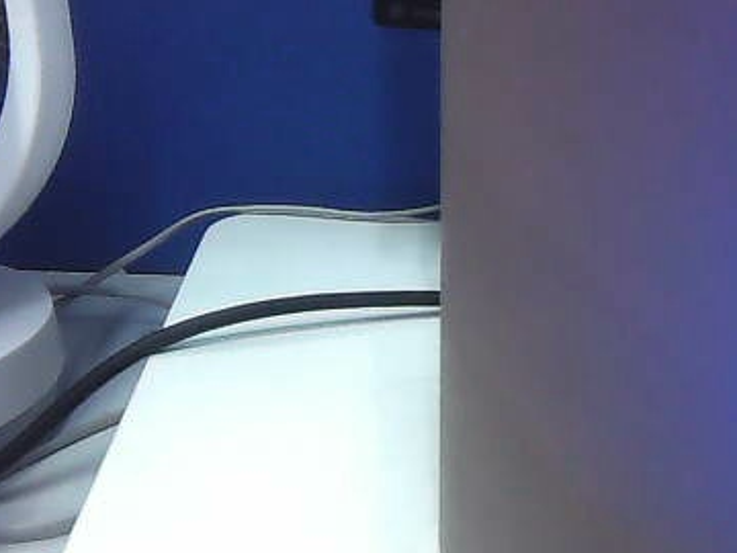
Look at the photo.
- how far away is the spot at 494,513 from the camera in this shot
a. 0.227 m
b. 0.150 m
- a.
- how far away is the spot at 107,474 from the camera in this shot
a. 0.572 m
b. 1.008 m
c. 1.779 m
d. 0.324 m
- d.
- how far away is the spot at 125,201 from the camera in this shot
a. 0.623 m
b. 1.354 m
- a.
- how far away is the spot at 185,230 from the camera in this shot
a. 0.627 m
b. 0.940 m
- a.
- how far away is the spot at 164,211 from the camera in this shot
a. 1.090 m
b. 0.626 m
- b.
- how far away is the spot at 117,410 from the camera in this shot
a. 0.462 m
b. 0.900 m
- a.
